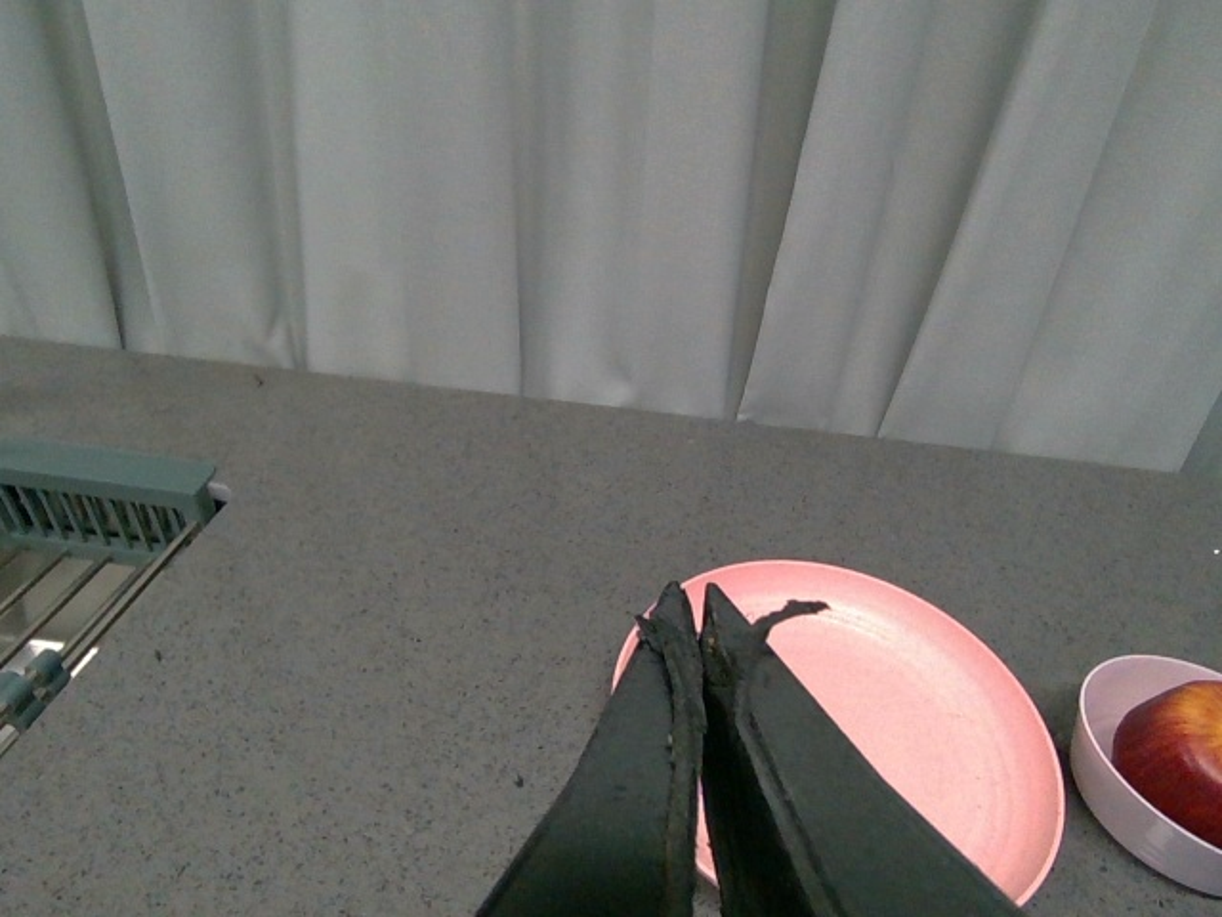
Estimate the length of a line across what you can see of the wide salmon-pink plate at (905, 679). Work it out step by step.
Physical size: about 20.8 cm
Edges: (759, 562), (1062, 827)
Size in pixels = sqrt((1062 - 759)^2 + (827 - 562)^2) = 403 px
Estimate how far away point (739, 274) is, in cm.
62.1
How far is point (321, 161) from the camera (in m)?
0.61
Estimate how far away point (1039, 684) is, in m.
0.46
